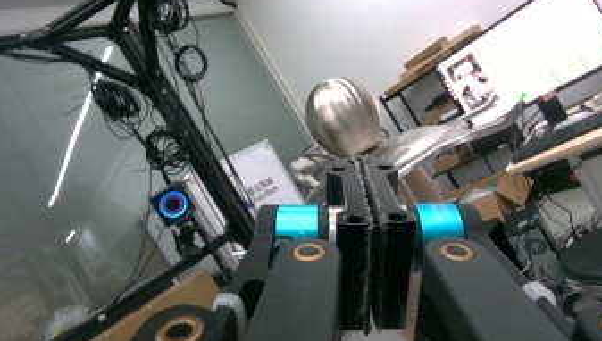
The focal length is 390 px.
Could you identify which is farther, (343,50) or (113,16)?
(343,50)

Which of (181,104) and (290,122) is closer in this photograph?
(181,104)

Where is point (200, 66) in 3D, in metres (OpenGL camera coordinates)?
(-0.402, 0.419, -1.593)

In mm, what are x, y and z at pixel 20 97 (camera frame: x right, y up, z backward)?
(-1875, 491, -2678)

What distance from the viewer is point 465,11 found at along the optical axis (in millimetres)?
2630

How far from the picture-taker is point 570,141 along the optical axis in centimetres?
132.0

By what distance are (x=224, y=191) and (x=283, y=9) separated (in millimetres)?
2503

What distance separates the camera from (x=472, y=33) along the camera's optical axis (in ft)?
8.594

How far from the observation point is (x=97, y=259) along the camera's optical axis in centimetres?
260.6

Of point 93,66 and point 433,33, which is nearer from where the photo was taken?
point 93,66

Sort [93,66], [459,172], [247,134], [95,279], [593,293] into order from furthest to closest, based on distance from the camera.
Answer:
[247,134] > [459,172] > [95,279] > [93,66] > [593,293]

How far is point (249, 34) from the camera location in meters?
3.870

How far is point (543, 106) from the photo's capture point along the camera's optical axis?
1.579 m

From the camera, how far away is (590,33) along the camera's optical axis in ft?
4.469

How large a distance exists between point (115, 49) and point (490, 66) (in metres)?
1.634

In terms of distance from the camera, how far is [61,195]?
8.586 ft

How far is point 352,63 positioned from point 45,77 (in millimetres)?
2313

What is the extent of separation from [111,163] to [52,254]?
28.35 inches

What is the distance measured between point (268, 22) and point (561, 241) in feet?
9.994

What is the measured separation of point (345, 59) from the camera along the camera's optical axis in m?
3.348

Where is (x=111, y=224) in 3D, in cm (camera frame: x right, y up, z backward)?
(-130.5, -37.1, -273.2)

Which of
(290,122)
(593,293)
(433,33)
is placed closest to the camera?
(593,293)

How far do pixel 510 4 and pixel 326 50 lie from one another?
1.498 metres
